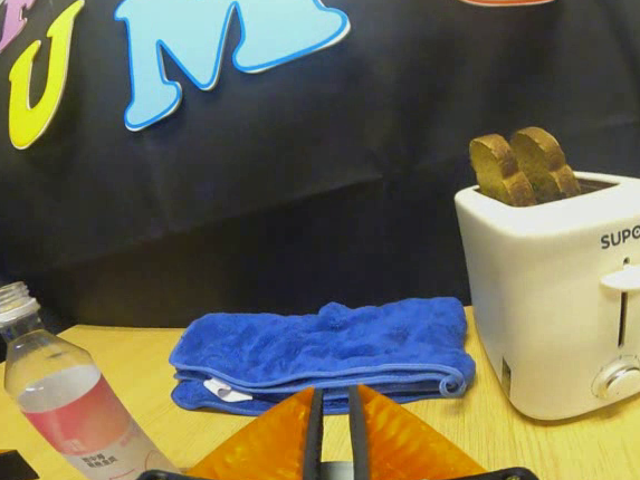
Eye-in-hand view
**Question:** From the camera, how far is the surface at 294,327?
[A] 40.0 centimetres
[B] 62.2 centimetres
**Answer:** A

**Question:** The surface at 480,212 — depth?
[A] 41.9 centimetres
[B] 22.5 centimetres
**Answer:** B

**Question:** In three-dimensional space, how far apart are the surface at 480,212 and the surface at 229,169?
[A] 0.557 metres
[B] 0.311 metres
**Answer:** B

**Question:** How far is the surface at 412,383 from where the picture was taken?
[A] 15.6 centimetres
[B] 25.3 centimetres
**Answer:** B

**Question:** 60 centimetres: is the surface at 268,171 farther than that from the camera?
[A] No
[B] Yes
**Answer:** A

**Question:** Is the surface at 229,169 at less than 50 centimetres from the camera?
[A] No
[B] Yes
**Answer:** B

